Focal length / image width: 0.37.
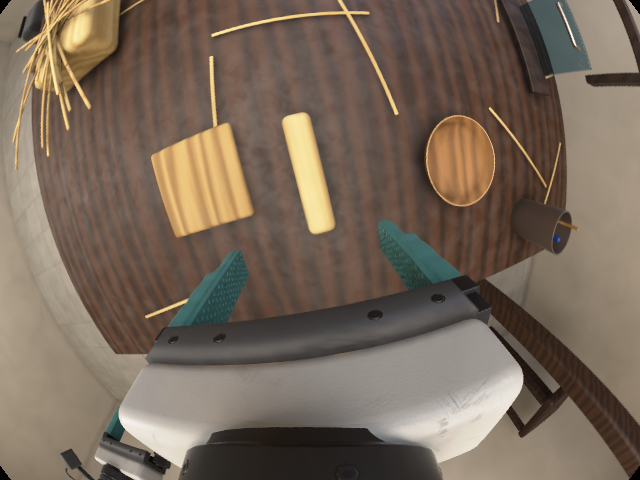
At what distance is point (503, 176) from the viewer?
0.44 m

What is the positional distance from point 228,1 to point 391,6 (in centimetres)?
33.6

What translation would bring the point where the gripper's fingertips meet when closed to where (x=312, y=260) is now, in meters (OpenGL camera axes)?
(-0.008, -0.033, -0.287)

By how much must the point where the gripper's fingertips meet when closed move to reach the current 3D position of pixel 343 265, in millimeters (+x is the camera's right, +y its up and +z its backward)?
(56, -45, -296)

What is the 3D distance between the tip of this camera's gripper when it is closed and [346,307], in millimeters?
115

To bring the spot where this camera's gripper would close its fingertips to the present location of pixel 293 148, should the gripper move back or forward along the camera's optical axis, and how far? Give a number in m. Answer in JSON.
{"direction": "forward", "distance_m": 0.186}

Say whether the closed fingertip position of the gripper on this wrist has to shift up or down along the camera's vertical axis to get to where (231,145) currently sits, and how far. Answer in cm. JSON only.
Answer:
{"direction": "up", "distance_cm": 17.3}

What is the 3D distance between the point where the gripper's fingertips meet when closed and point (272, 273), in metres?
0.31

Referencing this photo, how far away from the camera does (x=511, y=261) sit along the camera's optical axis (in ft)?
1.74

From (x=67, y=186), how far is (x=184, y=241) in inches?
16.54

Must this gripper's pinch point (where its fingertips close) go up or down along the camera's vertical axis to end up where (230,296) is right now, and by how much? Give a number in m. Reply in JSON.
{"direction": "down", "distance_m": 0.030}

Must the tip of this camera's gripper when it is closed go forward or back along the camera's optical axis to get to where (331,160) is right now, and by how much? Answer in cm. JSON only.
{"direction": "forward", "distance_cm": 22.6}

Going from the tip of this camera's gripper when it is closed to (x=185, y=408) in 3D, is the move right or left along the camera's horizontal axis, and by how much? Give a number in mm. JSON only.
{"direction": "left", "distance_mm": 26}

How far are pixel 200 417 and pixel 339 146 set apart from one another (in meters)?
0.43

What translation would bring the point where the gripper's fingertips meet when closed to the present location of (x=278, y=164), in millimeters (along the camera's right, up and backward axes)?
(-67, 144, -220)

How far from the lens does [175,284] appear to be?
466 millimetres

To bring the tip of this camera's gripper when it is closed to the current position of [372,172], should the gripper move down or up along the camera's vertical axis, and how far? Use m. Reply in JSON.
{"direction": "up", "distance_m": 0.135}

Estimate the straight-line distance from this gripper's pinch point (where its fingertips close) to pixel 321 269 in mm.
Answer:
300

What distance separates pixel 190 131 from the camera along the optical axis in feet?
1.20

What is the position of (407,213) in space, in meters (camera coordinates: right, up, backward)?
(0.178, 0.054, -0.456)
